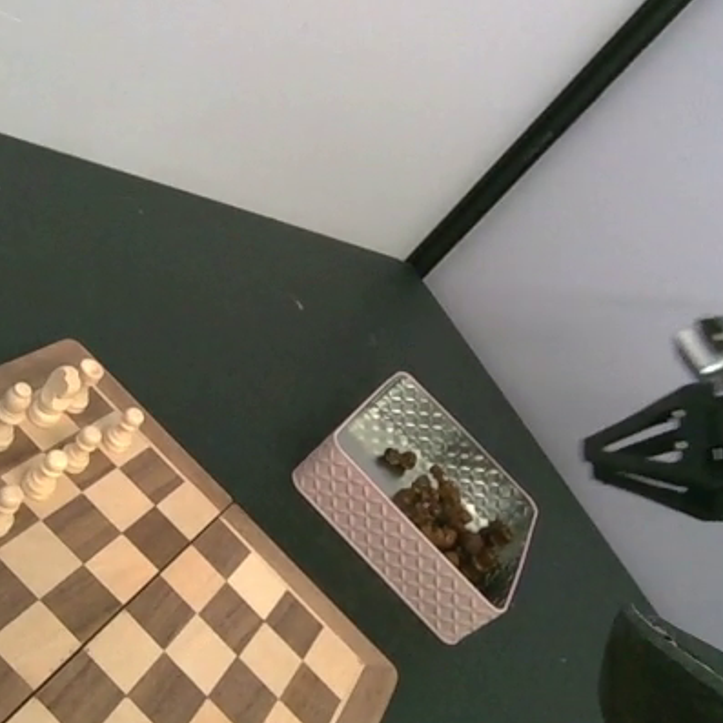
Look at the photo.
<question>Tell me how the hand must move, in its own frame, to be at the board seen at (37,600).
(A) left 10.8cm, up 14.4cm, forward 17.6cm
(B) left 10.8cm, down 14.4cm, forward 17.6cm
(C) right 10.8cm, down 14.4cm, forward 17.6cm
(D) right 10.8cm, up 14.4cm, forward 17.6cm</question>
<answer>(B) left 10.8cm, down 14.4cm, forward 17.6cm</answer>
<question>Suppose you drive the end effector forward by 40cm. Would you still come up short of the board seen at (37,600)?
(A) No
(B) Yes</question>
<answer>(A) No</answer>
